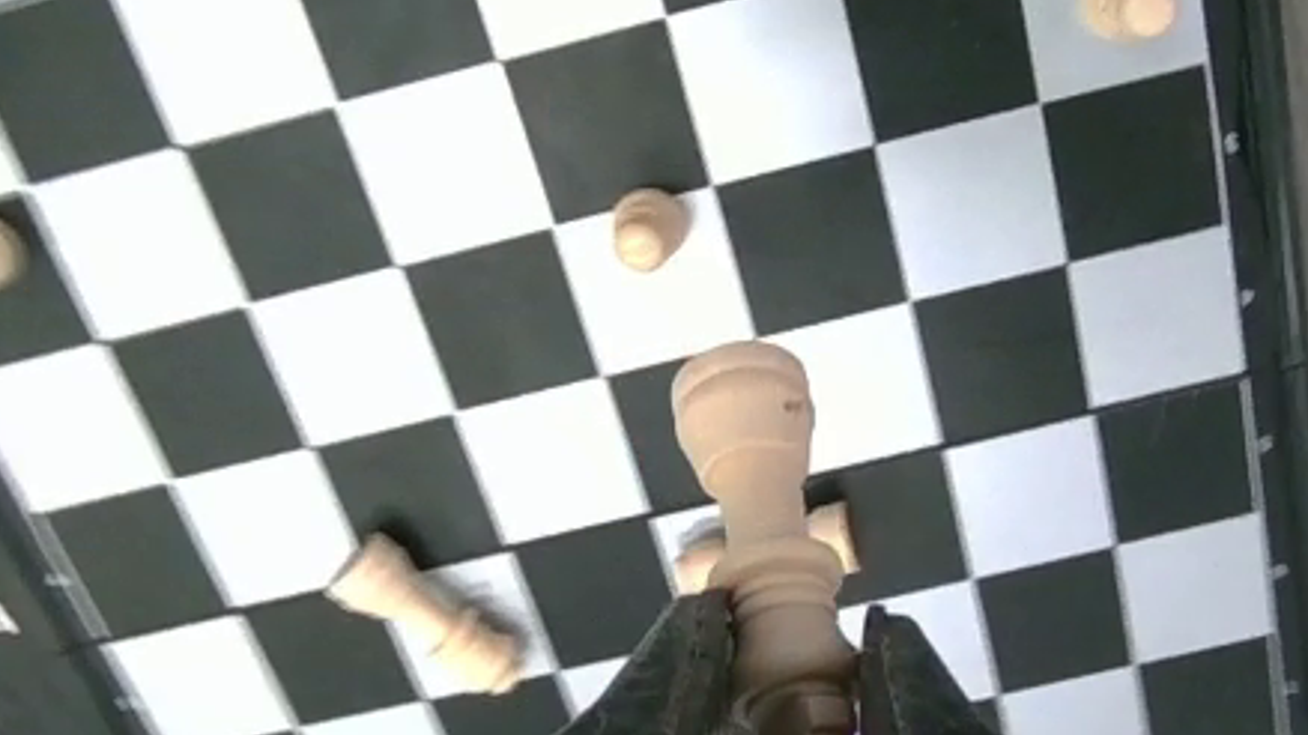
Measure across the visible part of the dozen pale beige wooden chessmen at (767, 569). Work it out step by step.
True span ≈ 1.5 cm
Opposite edges: (712, 580), (838, 557)
Span in pixels = sqrt((838 - 712)^2 + (580 - 557)^2) = 128 px
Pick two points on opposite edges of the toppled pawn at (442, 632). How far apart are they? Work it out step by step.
True span ≈ 5.0 cm
Opposite edges: (351, 561), (510, 686)
Span in pixels = sqrt((510 - 351)^2 + (686 - 561)^2) = 202 px
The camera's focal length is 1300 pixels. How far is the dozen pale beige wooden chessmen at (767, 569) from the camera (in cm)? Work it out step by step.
Distance = focal length * true span / span in pixels = 1300 * 1.5 / 128 = 15.2 cm
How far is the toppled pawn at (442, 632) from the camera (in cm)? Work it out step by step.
Distance = focal length * true span / span in pixels = 1300 * 5.0 / 202 = 32.2 cm
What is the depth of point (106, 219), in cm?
27.6
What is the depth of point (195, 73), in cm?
26.4
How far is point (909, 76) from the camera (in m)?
0.268
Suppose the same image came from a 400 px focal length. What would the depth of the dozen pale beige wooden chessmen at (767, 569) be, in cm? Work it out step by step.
Distance = focal length * true span / span in pixels = 400 * 1.5 / 128 = 4.7 cm
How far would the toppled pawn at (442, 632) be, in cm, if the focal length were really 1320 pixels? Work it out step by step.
Distance = focal length * true span / span in pixels = 1320 * 5.0 / 202 = 32.7 cm
